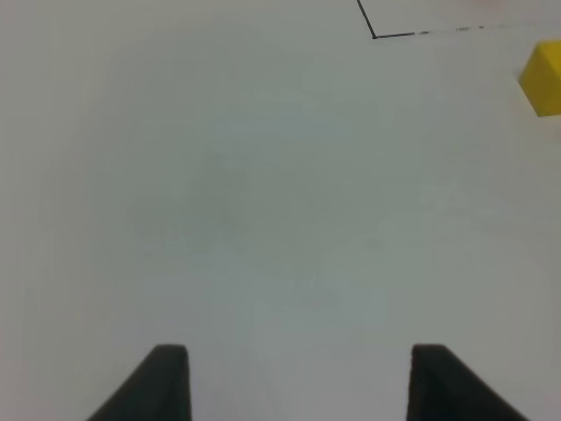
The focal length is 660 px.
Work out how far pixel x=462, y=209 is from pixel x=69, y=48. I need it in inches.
Best guess: 12.4 inches.
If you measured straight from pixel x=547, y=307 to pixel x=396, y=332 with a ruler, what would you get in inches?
About 3.7 inches apart.
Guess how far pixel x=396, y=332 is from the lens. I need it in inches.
It's about 14.7 inches away.
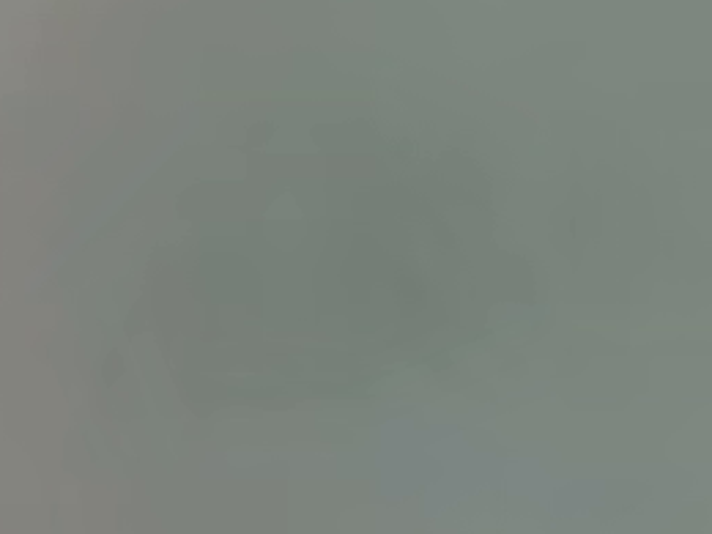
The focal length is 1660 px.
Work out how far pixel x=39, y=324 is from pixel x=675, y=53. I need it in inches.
Best guess: 7.5 inches.
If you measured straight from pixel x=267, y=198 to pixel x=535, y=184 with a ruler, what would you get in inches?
About 2.8 inches apart.
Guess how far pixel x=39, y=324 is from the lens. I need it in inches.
It's about 16.4 inches away.
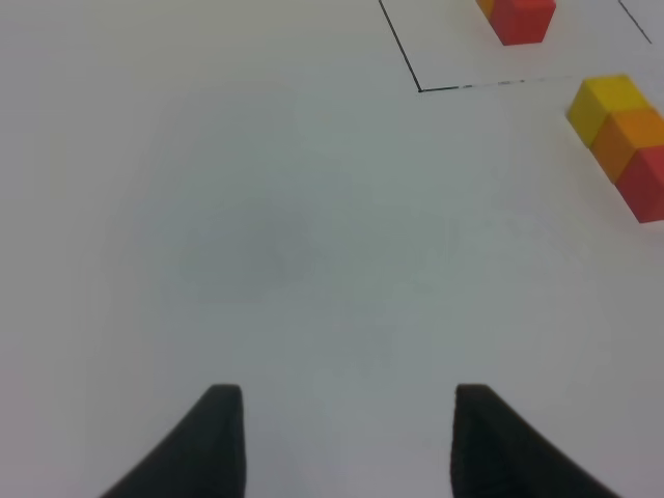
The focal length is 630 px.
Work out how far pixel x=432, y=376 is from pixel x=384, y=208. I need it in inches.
Best guess: 5.3 inches.
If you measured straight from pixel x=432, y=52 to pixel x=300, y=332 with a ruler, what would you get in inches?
About 12.7 inches apart.
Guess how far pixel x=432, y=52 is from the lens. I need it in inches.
It's about 22.8 inches away.
